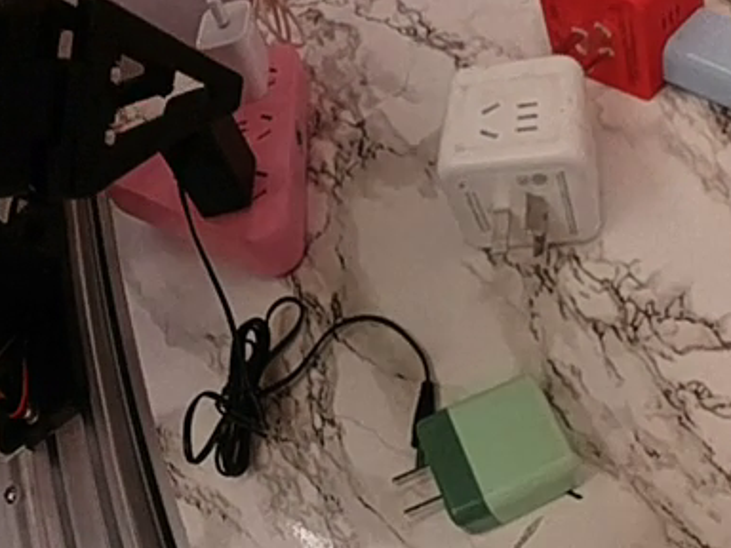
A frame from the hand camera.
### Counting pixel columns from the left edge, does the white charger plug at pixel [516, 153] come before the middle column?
no

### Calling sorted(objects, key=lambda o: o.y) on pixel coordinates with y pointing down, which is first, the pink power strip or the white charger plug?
the white charger plug

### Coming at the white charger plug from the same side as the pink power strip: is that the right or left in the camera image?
left

